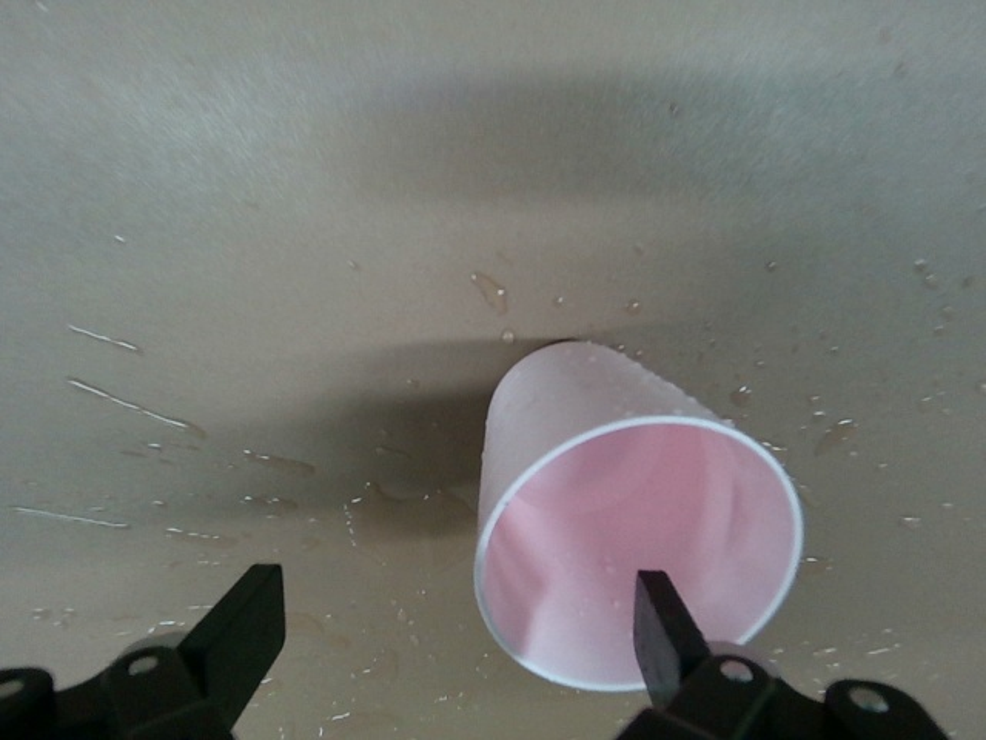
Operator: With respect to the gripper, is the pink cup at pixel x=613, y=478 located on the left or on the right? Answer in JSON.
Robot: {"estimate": "right"}
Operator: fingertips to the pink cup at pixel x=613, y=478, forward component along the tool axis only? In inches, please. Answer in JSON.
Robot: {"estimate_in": 2.0}
